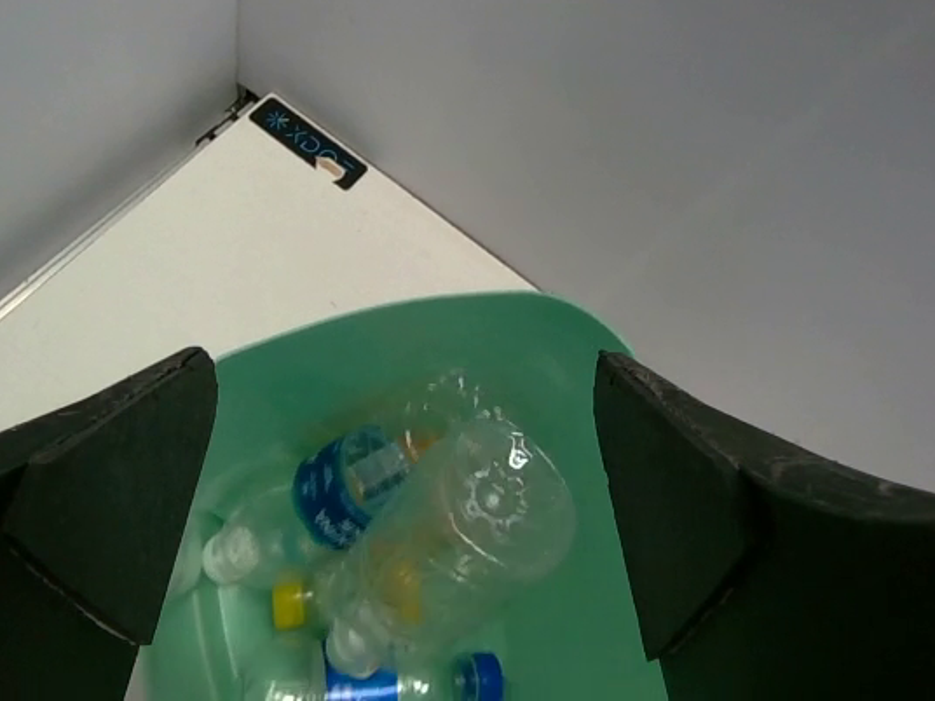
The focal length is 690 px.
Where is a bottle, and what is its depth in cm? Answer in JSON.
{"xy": [306, 510], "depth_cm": 36.5}
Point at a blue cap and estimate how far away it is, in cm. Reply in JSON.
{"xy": [480, 670], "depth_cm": 41.0}
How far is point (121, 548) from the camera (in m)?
0.105
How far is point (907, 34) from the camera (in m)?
0.310
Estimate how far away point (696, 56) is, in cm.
37.4
